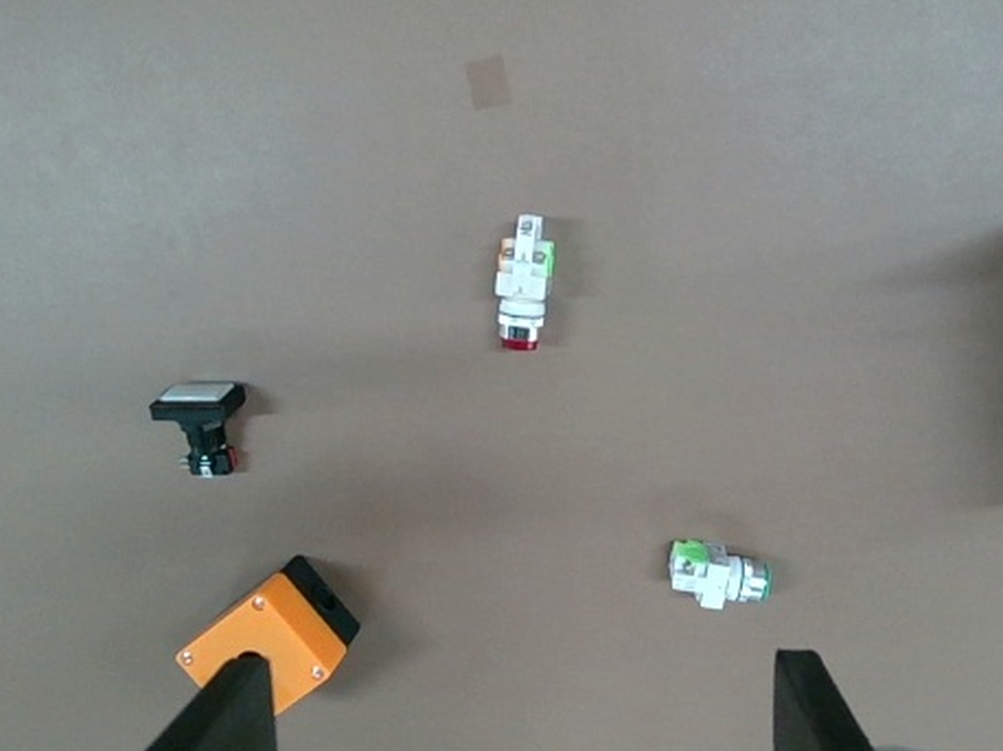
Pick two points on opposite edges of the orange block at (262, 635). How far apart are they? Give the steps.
Real span ≈ 7.2 cm
Opposite edges: (237, 604), (309, 693)
Span in the image = √((309 - 237)² + (693 - 604)²) = 114 px
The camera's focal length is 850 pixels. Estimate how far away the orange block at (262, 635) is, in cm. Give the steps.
Depth = focal length · real span / span in the image = 850 · 7.2 / 114 = 53.7 cm
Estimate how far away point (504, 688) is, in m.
0.606
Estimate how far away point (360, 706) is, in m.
0.616
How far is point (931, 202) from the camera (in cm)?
52.5
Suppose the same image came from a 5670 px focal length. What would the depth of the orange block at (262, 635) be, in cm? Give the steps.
Depth = focal length · real span / span in the image = 5670 · 7.2 / 114 = 358.1 cm
